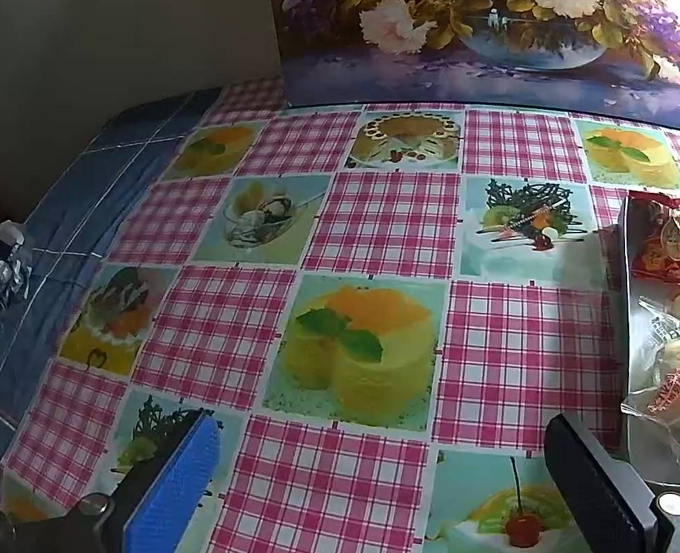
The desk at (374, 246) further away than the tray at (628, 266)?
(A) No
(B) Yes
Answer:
(B)
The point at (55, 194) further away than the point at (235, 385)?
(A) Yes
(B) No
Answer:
(A)
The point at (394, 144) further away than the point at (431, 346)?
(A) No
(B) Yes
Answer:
(B)
